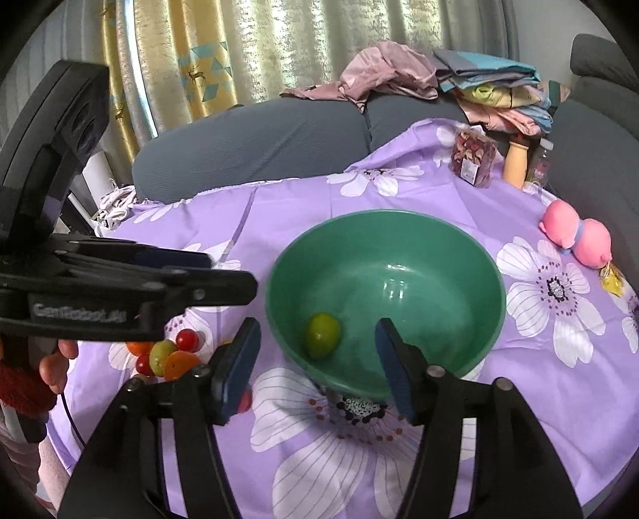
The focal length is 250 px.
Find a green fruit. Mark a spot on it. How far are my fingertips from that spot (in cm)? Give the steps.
Where the fingertips would meet: at (322, 329), depth ≈ 12.9 cm
Green fruit: at (322, 335), depth ≈ 21.1 cm
Ahead = object depth - fingertip depth = 21.1 - 12.9 = 8.2 cm
Right of the fingertips ≈ 0.1 cm
Down from the fingertips ≈ 2.9 cm
Straight-line distance = √(ahead² + right² + down²) = √(8.2² + 0.1² + 2.9²) = 8.7 cm
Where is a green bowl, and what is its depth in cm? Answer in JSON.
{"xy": [364, 267], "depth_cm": 29.3}
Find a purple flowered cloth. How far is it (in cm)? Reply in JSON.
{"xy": [302, 454], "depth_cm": 13.3}
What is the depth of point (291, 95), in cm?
57.9
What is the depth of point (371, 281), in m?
0.285
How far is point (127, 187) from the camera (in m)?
0.684
